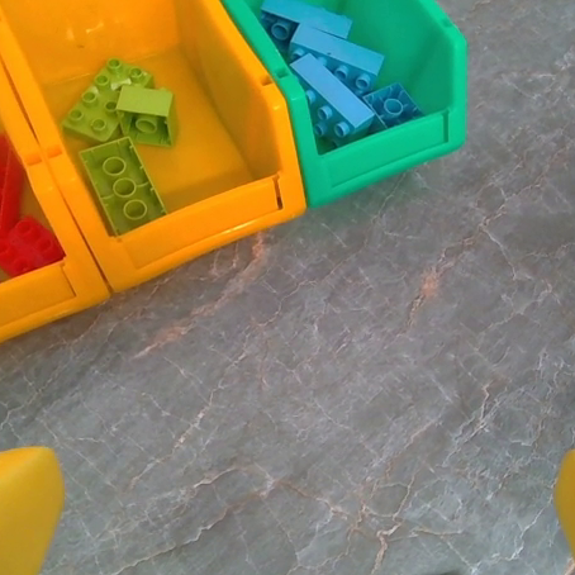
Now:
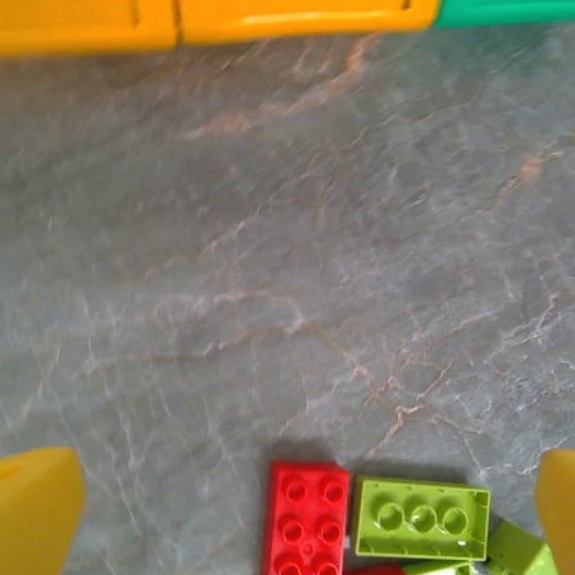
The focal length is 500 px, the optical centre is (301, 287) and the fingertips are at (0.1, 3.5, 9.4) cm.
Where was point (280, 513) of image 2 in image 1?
out of view
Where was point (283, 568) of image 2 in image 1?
out of view
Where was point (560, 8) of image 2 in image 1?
[405, 161]
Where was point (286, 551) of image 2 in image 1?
out of view
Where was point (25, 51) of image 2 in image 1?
out of view
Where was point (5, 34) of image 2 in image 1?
out of view
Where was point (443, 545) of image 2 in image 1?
out of view
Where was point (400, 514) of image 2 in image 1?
out of view
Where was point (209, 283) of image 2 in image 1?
[186, 474]
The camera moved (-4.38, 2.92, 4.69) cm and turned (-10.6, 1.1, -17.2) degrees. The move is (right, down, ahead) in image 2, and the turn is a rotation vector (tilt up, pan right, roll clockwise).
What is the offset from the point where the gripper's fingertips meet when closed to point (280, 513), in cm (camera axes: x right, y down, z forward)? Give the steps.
In image 1: out of view, so can't triangulate
Depth by eye: about 20.7 cm
Right of the camera = (x - centre x) * depth / focal length = (280 - 301) * 20.7 / 500 = -0.9 cm
Down from the camera = (y - centre y) * depth / focal length = (513 - 287) * 20.7 / 500 = 9.4 cm
Offset = (right, down, depth) - fingertips = (-0.9, 9.4, 20.7) - (0.1, 3.5, 9.4) = (-1.0, 5.9, 11.3) cm
Would the fingertips close on that exact spot? no
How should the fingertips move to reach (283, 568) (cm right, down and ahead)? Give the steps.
In image 1: out of view, so can't triangulate
Depth by eye: about 19.9 cm
Right of the camera = (x - centre x) * depth / focal length = (283 - 301) * 19.9 / 500 = -0.7 cm
Down from the camera = (y - centre y) * depth / focal length = (568 - 287) * 19.9 / 500 = 11.2 cm
Offset = (right, down, depth) - fingertips = (-0.7, 11.2, 19.9) - (0.1, 3.5, 9.4) = (-0.8, 7.7, 10.5) cm
Would the fingertips close on that exact spot? no
